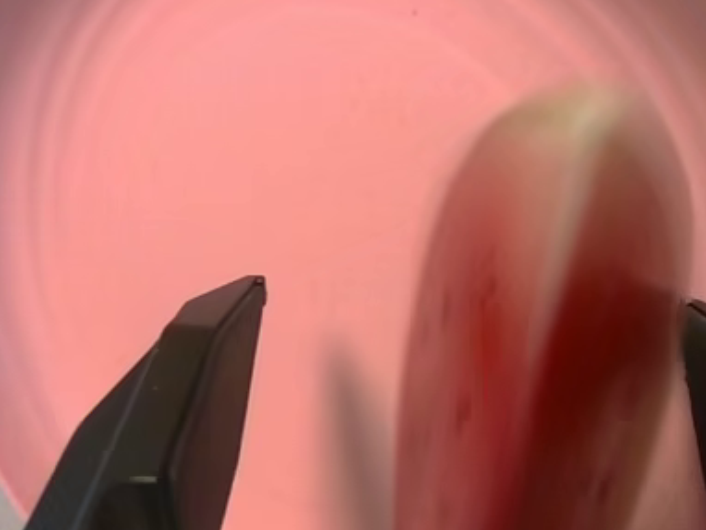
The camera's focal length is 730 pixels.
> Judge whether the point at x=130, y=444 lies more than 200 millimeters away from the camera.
no
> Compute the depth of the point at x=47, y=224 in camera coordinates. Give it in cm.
21.1 centimeters or so.
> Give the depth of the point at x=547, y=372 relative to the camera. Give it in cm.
Maybe 12.4 centimeters.
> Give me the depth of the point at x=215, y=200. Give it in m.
I'd say 0.185 meters.
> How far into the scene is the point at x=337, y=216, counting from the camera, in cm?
The point at x=337, y=216 sits about 16.5 centimeters away.
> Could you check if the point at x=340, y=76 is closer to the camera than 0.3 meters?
yes
